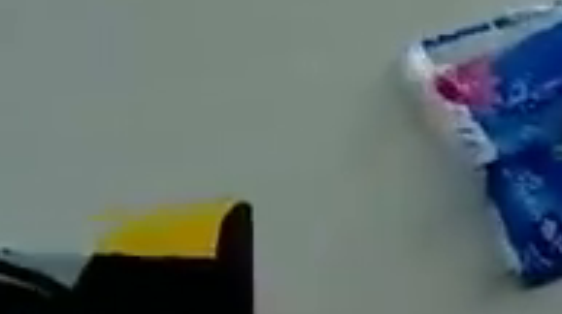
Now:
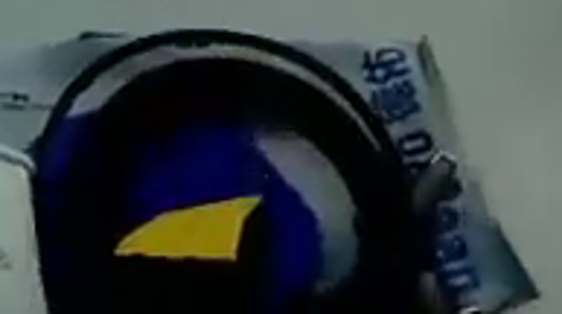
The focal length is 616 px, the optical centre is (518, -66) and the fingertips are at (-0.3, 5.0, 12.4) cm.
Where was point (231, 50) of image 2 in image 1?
[3, 276]
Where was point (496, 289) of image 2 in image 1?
out of view
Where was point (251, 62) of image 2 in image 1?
[23, 291]
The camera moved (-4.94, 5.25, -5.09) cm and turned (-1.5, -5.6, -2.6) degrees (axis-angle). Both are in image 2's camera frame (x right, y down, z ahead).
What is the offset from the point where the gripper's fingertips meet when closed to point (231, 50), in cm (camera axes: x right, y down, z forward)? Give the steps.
Match in image 1: (3, 276)
Lens distortion: too large to triangulate
Depth ≈ 17.4 cm
Right of the camera ≈ -8.9 cm
Down from the camera ≈ 3.6 cm
From the fingertips = (right, down, depth) - fingertips = (-8.9, 3.6, 17.4) - (-0.3, 5.0, 12.4) = (-8.6, -1.4, 5.0) cm
Between the fingers? no
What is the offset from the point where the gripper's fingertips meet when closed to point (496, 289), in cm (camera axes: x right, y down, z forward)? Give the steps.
Match in image 1: out of view, so can't triangulate
Depth ≈ 15.5 cm
Right of the camera ≈ -0.6 cm
Down from the camera ≈ 10.2 cm
From the fingertips = (right, down, depth) - fingertips = (-0.6, 10.2, 15.5) - (-0.3, 5.0, 12.4) = (-0.3, 5.2, 3.1) cm
Between the fingers? no
